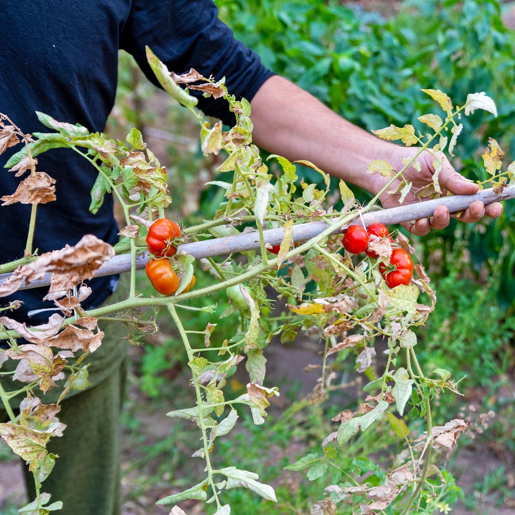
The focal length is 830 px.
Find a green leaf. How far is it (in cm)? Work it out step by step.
Position in the image: (39, 146)
Edges: (3, 165), (64, 136)
Span in pixels = sqrt((64 - 3)^2 + (165 - 136)^2) = 68 px
True span: about 9.0 cm
Depth = focal length * true span / span in pixels = 830 * 9.0 / 68 = 109.9 cm
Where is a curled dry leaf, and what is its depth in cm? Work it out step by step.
Position in the image: (40, 362)
Edges: (17, 346), (63, 378)
Span in pixels = sqrt((63 - 17)^2 + (378 - 346)^2) = 56 px
True span: about 7.1 cm
Depth = focal length * true span / span in pixels = 830 * 7.1 / 56 = 105.2 cm
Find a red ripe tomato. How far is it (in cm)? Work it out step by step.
Position in the image: (401, 268)
Edges: (391, 287), (405, 250)
Span in pixels = sqrt((405 - 391)^2 + (287 - 250)^2) = 40 px
True span: about 5.6 cm
Depth = focal length * true span / span in pixels = 830 * 5.6 / 40 = 116.2 cm
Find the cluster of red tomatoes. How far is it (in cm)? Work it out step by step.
Position in the image: (164, 252)
Edges: (159, 218), (167, 294)
Span in pixels = sqrt((167 - 159)^2 + (294 - 218)^2) = 76 px
True span: about 10.1 cm
Depth = focal length * true span / span in pixels = 830 * 10.1 / 76 = 110.3 cm
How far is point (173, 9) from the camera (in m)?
1.401
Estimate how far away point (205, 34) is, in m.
1.416
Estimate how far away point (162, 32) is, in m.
1.414
